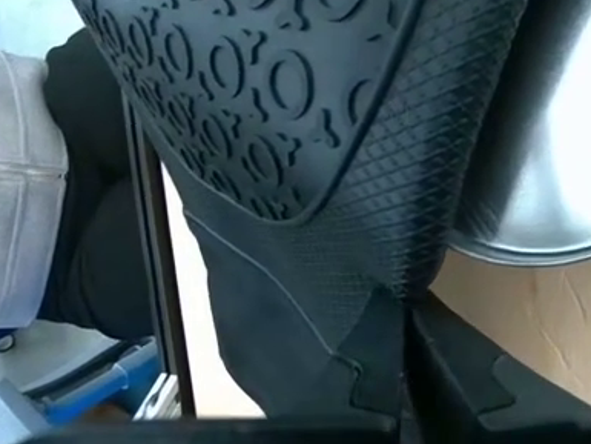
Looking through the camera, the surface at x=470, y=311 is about 190mm away.
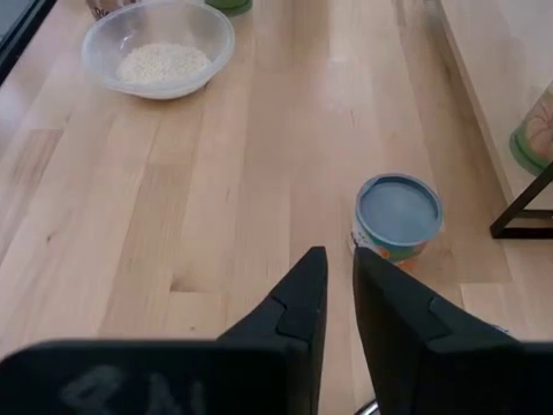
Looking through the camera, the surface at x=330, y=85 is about 434mm away.
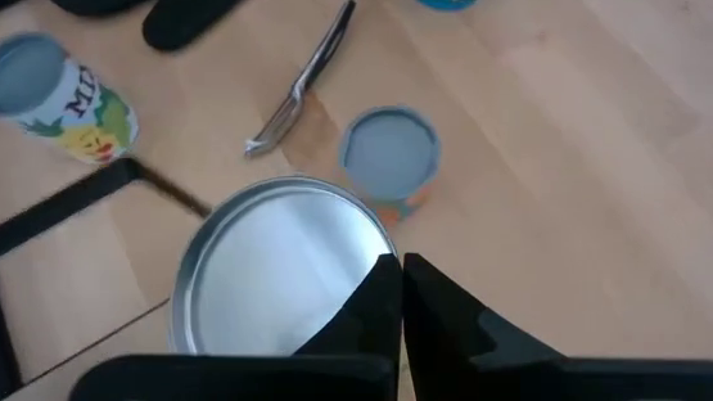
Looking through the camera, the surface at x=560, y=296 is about 277mm away.
